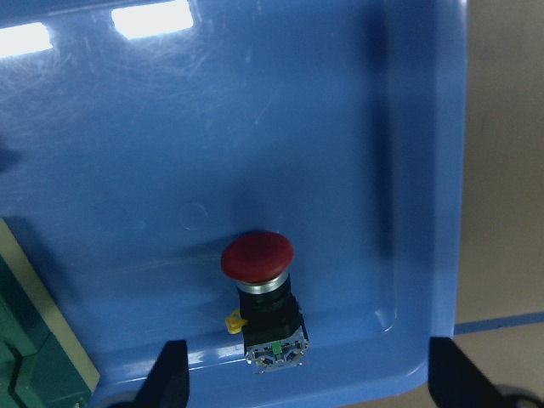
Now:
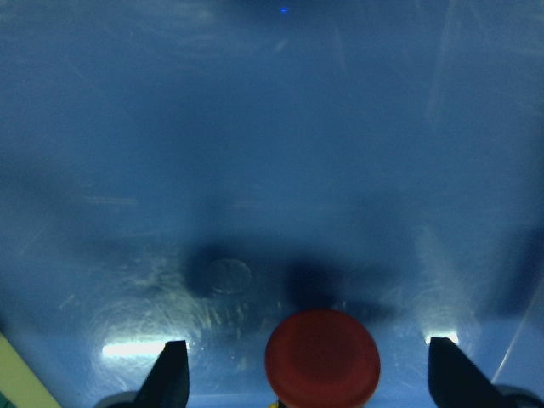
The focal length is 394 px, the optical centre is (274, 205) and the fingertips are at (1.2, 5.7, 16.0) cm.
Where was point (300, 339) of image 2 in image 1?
[240, 246]
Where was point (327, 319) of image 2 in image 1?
[259, 235]
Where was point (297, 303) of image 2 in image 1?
[239, 232]
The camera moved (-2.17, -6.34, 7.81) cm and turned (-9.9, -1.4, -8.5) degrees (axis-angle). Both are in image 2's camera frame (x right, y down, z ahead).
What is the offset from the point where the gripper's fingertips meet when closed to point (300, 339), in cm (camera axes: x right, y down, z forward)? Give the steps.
In image 1: (240, 246)
Lens distortion: small
Without the rotation = (240, 246) rotated by (9.9, 1.4, 8.5) degrees = (249, 173)
Parallax in y = 173 - 339 = -166 px
Pixels from centre = 173 - 205 = -32 px
Depth = (focal length * move down - pixels from centre * move ahead) / parallax = (394 * (-6.34) - (-32) * 7.81) / (-166) = (-2497.96 - (-249.92)) / (-166) = -2248.04 / (-166) = 13.5 cm
Right of the camera = (x - centre x) * depth / focal length = (300 - 274) * 13.5 / 394 = 0.9 cm
Down from the camera = (y - centre y) * depth / focal length = (339 - 205) * 13.5 / 394 = 4.6 cm
Offset = (right, down, depth) - fingertips = (0.9, 4.6, 13.5) - (1.2, 5.7, 16.0) = (-0.3, -1.1, -2.5) cm
Would closing now pinch that exact spot? maybe
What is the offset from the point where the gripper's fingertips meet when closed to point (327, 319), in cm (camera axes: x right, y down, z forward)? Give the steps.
In image 1: (259, 235)
Lens distortion: small
Without the rotation = (259, 235) rotated by (9.9, 1.4, 8.5) degrees = (269, 165)
Parallax in y = 165 - 319 = -154 px
Pixels from centre = 165 - 205 = -40 px
Depth = (focal length * move down - pixels from centre * move ahead) / parallax = (394 * (-6.34) - (-40) * 7.81) / (-154) = (-2497.96 - (-312.4)) / (-154) = -2185.56 / (-154) = 14.2 cm
Right of the camera = (x - centre x) * depth / focal length = (327 - 274) * 14.2 / 394 = 1.9 cm
Down from the camera = (y - centre y) * depth / focal length = (319 - 205) * 14.2 / 394 = 4.1 cm
Offset = (right, down, depth) - fingertips = (1.9, 4.1, 14.2) - (1.2, 5.7, 16.0) = (0.7, -1.6, -1.8) cm
Would closing now pinch that exact spot? no
